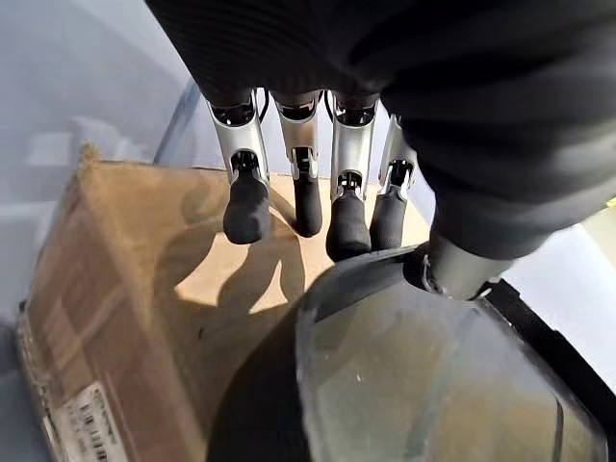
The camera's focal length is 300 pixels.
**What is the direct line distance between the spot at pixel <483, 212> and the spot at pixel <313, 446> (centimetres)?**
Around 6 cm.

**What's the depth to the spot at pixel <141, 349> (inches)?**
The camera is 4 in from the spot at pixel <141, 349>.

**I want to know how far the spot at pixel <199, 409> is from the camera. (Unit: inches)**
Approximately 4 in.

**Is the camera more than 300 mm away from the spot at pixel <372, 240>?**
No

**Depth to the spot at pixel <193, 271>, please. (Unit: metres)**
Its depth is about 0.11 m.

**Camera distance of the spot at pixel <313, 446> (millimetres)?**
Roughly 62 mm.

